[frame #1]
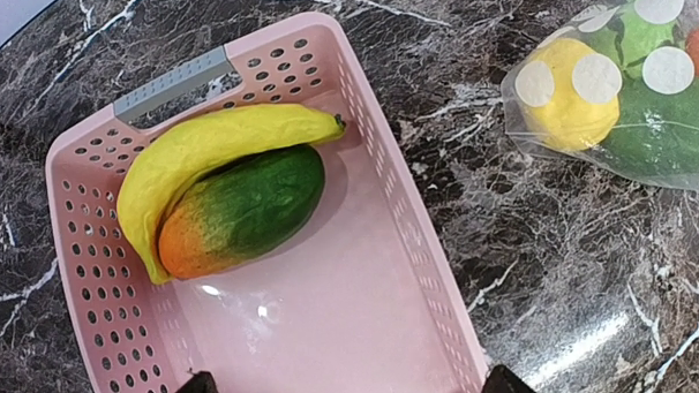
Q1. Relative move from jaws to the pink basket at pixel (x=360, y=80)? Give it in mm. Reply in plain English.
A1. Should be 6 mm to the right, 55 mm up and 138 mm forward.

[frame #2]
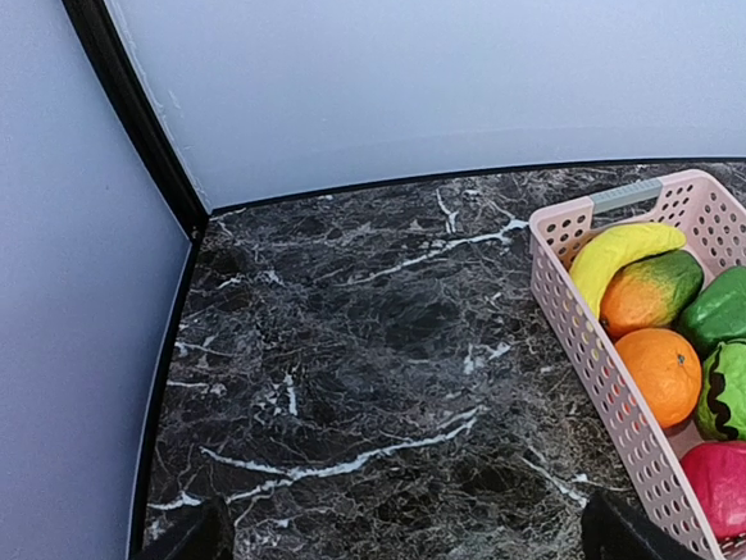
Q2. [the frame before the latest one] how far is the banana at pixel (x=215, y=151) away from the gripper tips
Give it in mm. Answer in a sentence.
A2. I estimate 164 mm.

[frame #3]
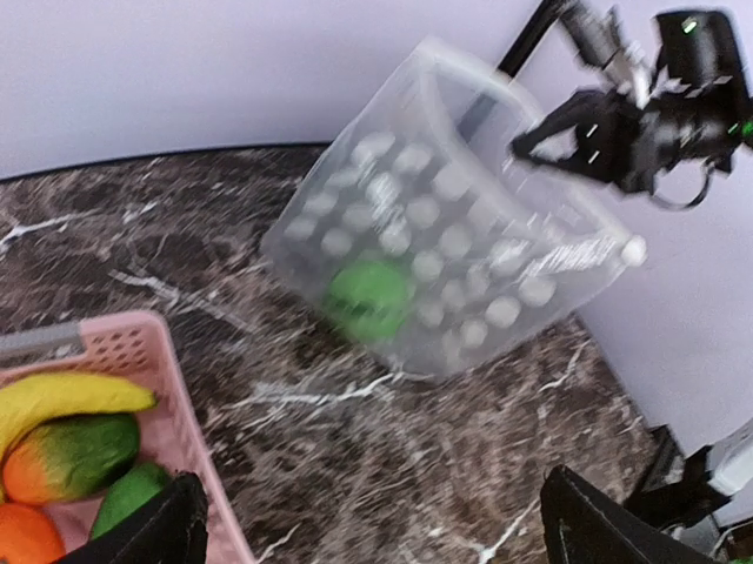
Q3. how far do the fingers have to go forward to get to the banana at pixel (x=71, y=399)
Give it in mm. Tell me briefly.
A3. Something like 105 mm.

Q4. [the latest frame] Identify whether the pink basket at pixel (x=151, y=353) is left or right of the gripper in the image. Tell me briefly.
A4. left

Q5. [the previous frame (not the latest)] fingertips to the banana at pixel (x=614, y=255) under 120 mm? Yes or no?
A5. no

